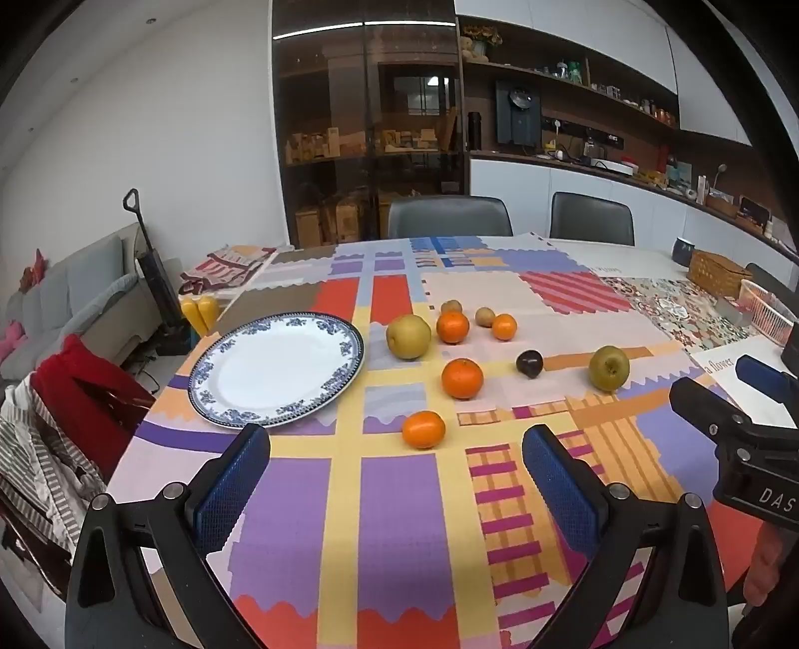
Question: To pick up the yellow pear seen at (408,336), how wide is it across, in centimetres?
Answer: Probably around 5.0 centimetres.

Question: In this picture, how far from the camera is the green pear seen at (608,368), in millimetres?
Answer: That's 259 millimetres.

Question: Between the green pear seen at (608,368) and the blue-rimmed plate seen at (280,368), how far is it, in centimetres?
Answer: Looks like 35.7 centimetres.

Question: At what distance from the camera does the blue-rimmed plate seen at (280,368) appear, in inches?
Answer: It's roughly 13.1 inches from the lens.

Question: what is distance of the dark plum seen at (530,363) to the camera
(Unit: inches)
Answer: About 11.7 inches.

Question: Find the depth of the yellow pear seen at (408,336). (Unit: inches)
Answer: Roughly 12.6 inches from the viewpoint.

